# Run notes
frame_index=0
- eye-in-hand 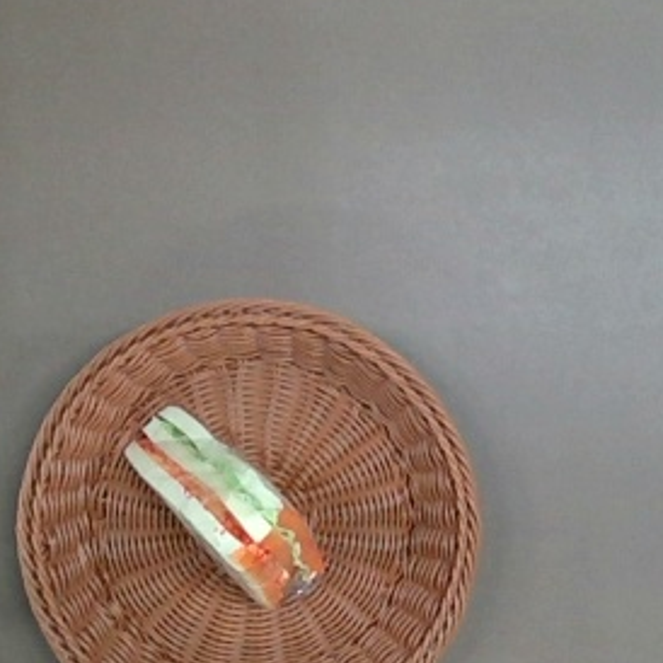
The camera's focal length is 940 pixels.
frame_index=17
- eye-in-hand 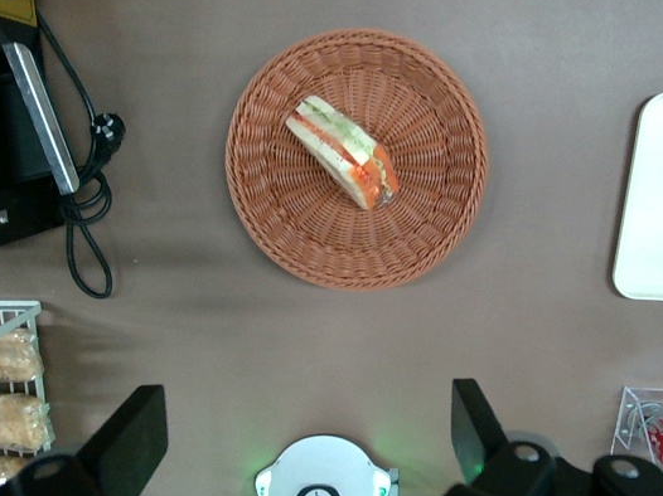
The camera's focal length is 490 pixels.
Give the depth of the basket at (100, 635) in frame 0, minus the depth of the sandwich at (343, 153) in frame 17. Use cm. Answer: 13.1 centimetres
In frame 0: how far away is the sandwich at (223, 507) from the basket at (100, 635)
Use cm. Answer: About 15.2 centimetres
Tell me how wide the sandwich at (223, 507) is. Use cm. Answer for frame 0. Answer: About 5.1 centimetres
